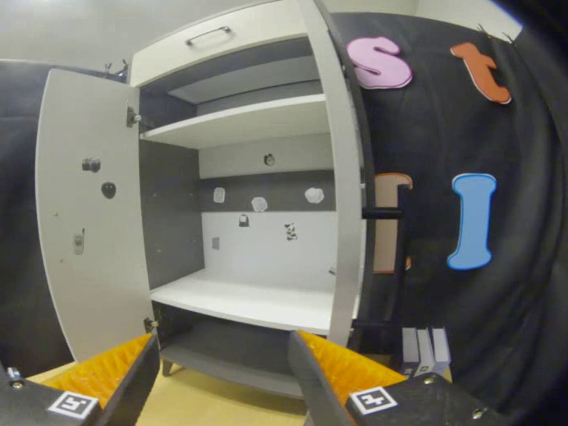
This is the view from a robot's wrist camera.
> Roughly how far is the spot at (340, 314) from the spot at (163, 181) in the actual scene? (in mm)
about 560 millimeters
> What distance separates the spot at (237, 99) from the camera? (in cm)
about 65.4 centimeters
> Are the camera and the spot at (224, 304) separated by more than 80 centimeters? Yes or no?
no
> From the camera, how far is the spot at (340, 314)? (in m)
about 0.180 meters
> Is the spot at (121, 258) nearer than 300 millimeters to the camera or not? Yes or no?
no
